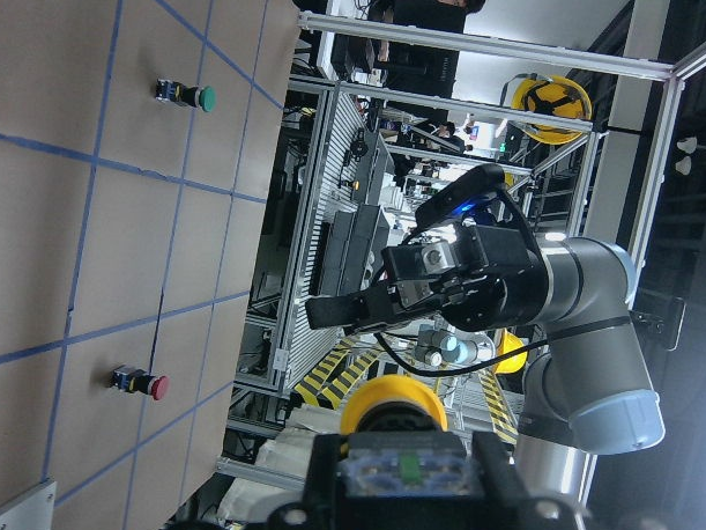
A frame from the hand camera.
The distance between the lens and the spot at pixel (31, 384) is 65.3 cm.
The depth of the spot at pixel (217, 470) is 142.3 cm.
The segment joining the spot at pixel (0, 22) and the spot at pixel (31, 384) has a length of 40.4 cm.
